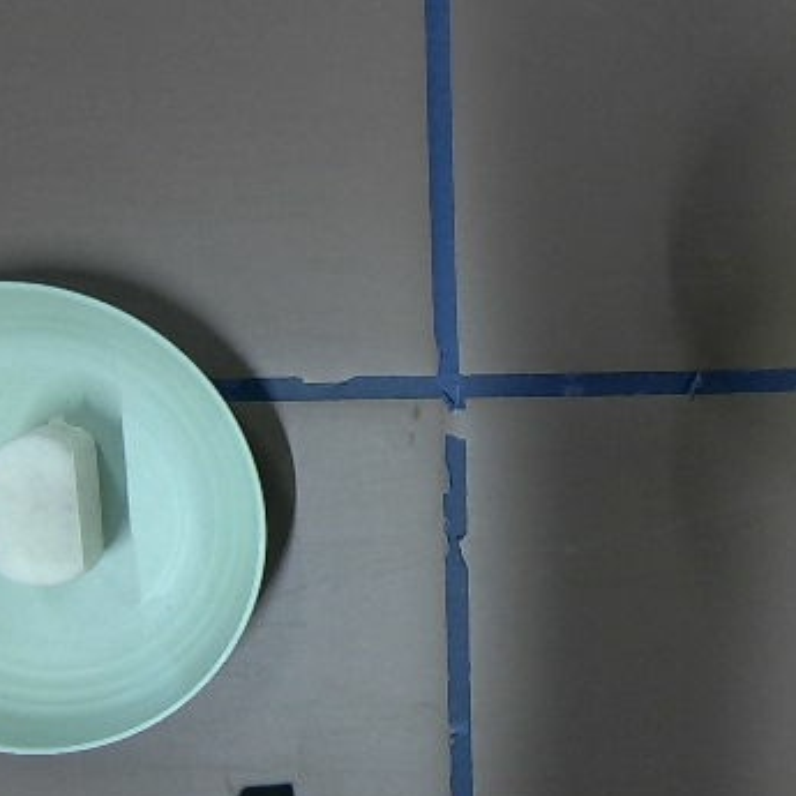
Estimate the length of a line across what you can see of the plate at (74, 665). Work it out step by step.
Physical size ≈ 19.9 cm
Opposite edges: (27, 284), (27, 753)
Size in pixels = 753 − 284 = 469 px
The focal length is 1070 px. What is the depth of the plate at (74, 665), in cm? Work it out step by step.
Distance = focal length × physical size ÷ size in pixels = 1070 × 19.9 ÷ 469 = 45.4 cm
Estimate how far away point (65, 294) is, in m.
0.427
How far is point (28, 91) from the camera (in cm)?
43.7
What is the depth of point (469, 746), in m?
0.490
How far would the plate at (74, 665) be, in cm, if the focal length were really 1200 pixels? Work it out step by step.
Distance = focal length × physical size ÷ size in pixels = 1200 × 19.9 ÷ 469 = 50.9 cm
